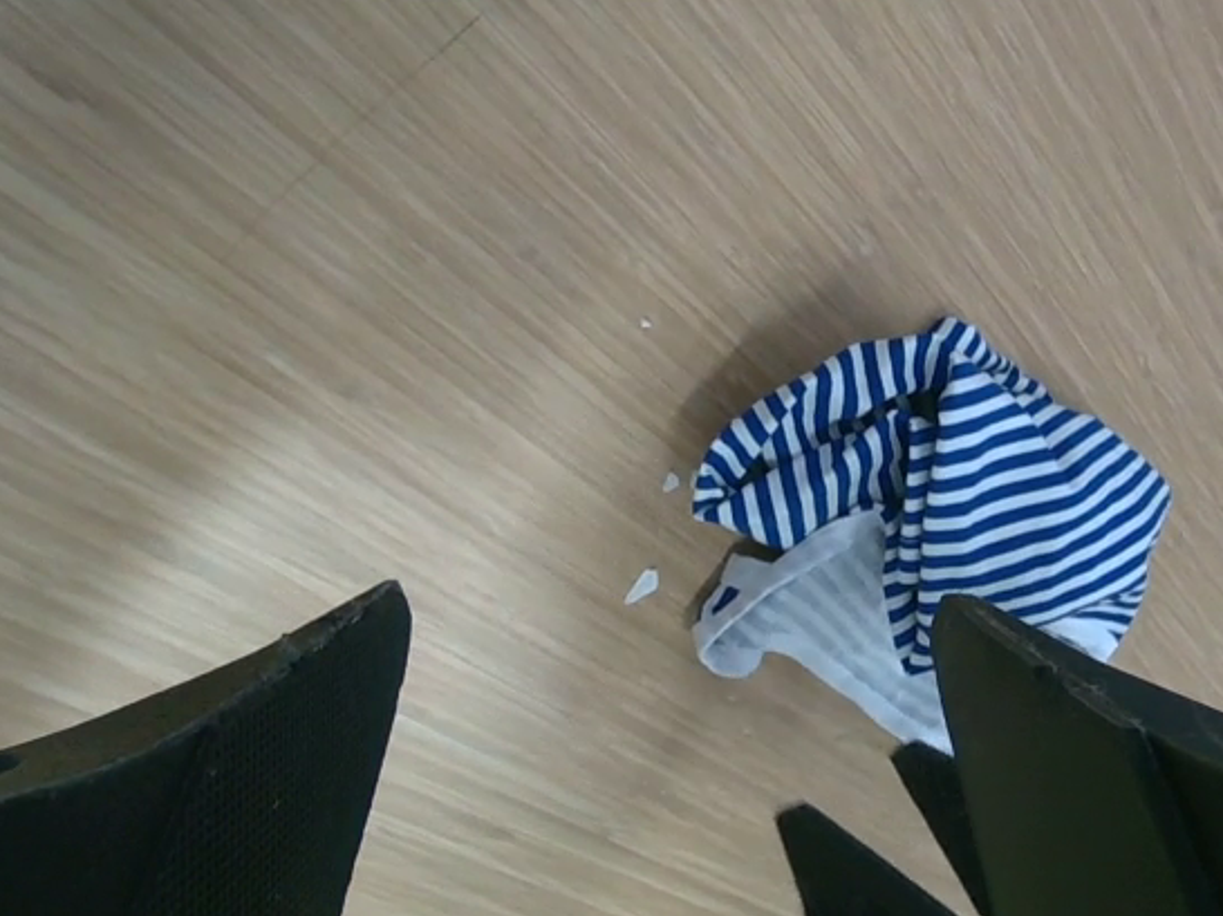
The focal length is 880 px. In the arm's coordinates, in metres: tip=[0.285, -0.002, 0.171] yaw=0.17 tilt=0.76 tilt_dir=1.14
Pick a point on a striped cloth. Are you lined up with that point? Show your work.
Striped cloth: pixel (1015, 502)
Going straight down, the gripper lands at: (450, 429)
Error right in the picture ≈ 0.190 m
Error up in the picture ≈ -0.036 m
Picture right, in the arm's axes = (cos(yaw), sin(yaw)) = (cos(0.17), sin(0.17)) = (0.986, 0.169)
Picture up, in the arm's axes = (-sin(yaw), cos(yaw)) = (-0.169, 0.986)
Move = error right × picture right + error up × picture up = 0.190 × (0.986, 0.169) + (-0.036) × (-0.169, 0.986) = (0.193, -0.003) m
Goal = tip + move = (0.285, -0.002) + (0.193, -0.003) = (0.478, -0.005) m
Length of the move = √(0.193² + (-0.003)²) = 0.193 m
Lined up (within 0.02 m)? 0.193 ≥ 0.02, so no
